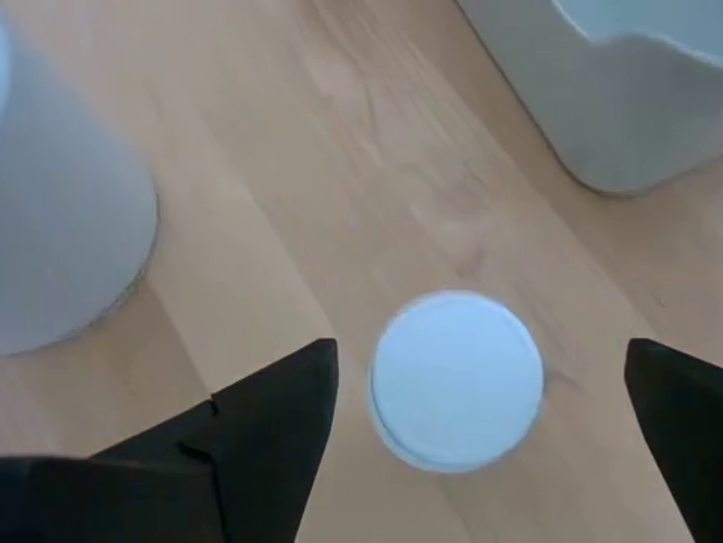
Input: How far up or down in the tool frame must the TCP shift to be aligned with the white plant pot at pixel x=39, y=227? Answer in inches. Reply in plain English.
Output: For the arm to point straight at the white plant pot at pixel x=39, y=227, its up/down shift in the gripper's frame is 0.8 inches up.
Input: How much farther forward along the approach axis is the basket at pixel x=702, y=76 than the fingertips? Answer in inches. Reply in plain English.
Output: Counting only the direction the gripper points, the basket at pixel x=702, y=76 is ahead of the jaw tips by 1.6 inches.
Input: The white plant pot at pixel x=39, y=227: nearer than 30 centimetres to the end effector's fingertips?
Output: yes
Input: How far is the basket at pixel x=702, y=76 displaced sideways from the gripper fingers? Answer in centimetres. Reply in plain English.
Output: I need to move sideways to line up with the basket at pixel x=702, y=76, and the move is 6.0 centimetres to the right.
